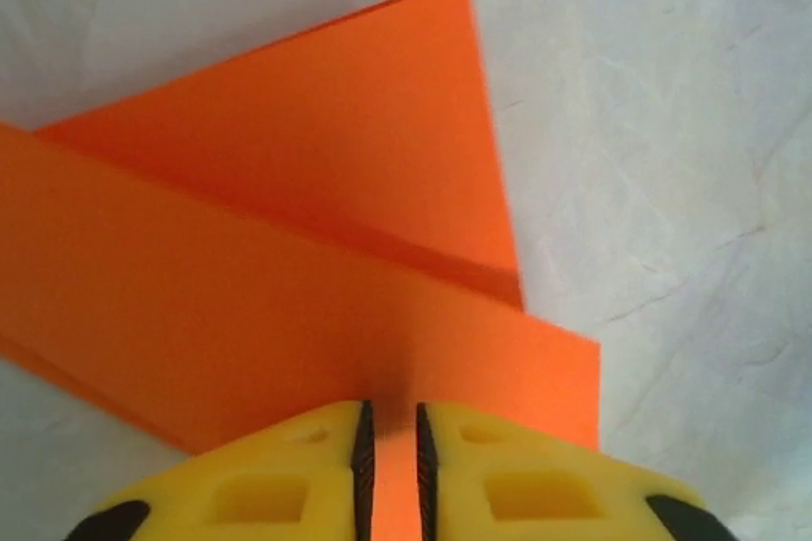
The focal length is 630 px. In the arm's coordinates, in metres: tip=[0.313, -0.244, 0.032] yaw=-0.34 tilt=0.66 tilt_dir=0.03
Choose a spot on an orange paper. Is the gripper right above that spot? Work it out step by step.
Orange paper: pixel (245, 245)
Going straight down, the gripper lands at: (364, 410)
Offset right in the picture: about -0.018 m
Offset up in the picture: about 0.031 m
Picture right, in the arm's axes = (cos(yaw), sin(yaw)) = (cos(-0.34), sin(-0.34)) = (0.943, -0.333)
Picture up, in the arm's axes = (-sin(yaw), cos(yaw)) = (0.333, 0.943)
Move = offset right * picture right + offset up * picture up = -0.018 * (0.943, -0.333) + 0.031 * (0.333, 0.943) = (-0.007, 0.035) m
Target = tip + move = (0.313, -0.244) + (-0.007, 0.035) = (0.306, -0.209) m
Distance to move = sqrt((-0.007)^2 + 0.035^2) = 0.036 m
Lined up (within 0.02 m)? 0.036 >= 0.02, so no
